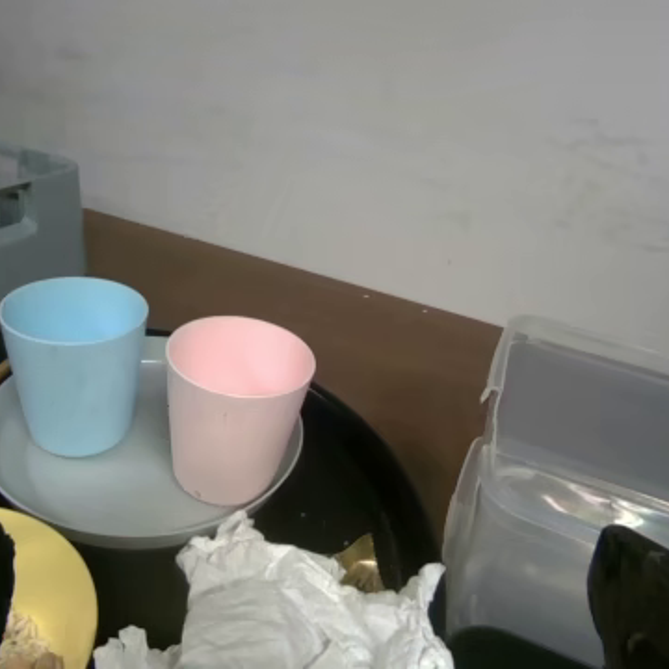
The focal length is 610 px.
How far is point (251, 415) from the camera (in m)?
0.29
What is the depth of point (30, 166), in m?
0.55
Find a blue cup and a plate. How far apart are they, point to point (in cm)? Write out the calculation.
Blue cup: pixel (73, 316), depth ≈ 35.3 cm
Plate: pixel (110, 495), depth ≈ 33.0 cm
Offset across the image ≈ 10.2 cm
Depth offset = 35.3 − 33.0 = 2.3 cm
Straight-line distance = √(offset across the image² + depth offset²) = √(10.2² + 2.3²) = 10.5 cm
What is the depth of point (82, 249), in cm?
56.0
